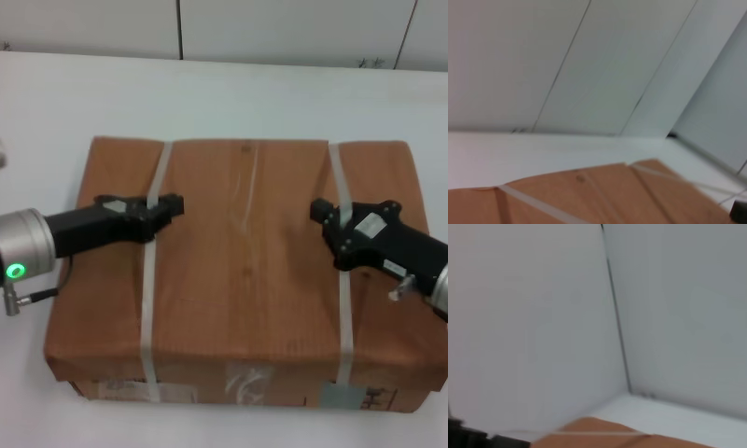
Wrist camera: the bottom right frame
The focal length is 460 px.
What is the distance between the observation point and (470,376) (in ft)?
2.704

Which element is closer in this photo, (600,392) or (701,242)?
(701,242)

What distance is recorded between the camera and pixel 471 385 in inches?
32.62

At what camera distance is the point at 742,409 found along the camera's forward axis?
85.7 cm

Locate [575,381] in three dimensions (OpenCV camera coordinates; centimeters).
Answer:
(-4.8, 9.7, 98.1)

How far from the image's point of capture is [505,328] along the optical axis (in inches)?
33.69

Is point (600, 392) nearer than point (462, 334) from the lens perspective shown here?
No

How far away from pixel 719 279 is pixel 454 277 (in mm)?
459

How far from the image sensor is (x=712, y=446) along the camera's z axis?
0.764 metres

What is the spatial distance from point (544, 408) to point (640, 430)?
20.7cm

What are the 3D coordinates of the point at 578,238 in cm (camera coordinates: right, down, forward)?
(-4.0, -20.2, 94.0)

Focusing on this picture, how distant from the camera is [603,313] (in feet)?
3.310

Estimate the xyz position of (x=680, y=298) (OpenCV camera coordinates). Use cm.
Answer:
(16.2, -7.2, 88.1)

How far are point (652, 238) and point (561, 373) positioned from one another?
333 millimetres

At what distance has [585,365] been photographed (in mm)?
994

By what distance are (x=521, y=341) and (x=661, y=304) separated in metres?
0.288

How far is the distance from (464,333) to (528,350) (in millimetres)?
137

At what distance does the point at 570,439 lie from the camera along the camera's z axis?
2.760 ft

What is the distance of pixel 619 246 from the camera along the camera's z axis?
37.77 inches

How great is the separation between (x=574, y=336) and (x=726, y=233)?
1.237 ft
